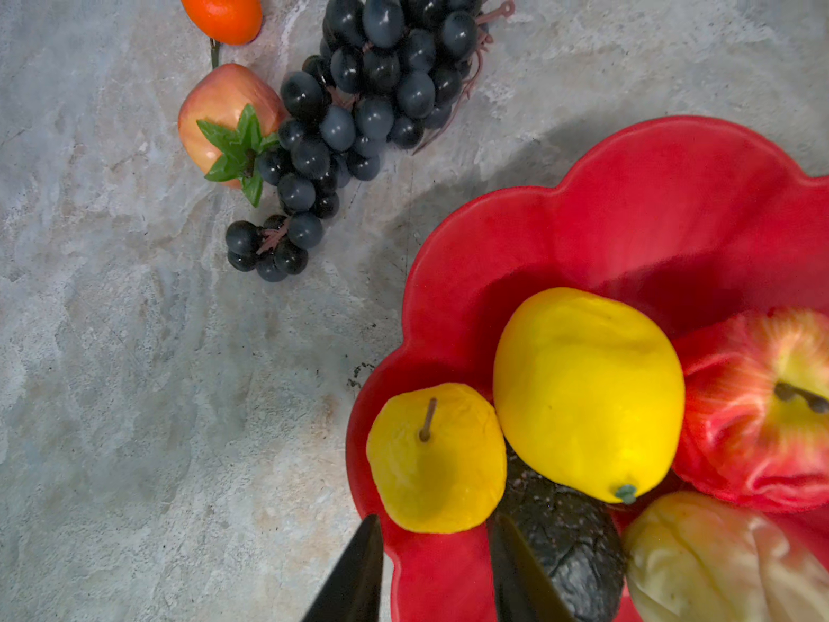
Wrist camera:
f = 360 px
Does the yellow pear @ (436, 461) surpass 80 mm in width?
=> nope
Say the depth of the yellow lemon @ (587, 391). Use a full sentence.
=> The yellow lemon @ (587, 391) is at a depth of 11.4 cm.
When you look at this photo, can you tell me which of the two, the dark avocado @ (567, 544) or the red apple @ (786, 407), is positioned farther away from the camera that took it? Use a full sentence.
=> Comparing the dark avocado @ (567, 544) with the red apple @ (786, 407), the object at greater depth is the dark avocado.
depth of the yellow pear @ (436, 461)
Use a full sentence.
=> The yellow pear @ (436, 461) lies at roughly 12.3 cm from the camera.
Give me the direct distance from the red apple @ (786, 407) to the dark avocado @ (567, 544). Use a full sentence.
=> Going straight from the red apple @ (786, 407) to the dark avocado @ (567, 544) covers 8.3 cm.
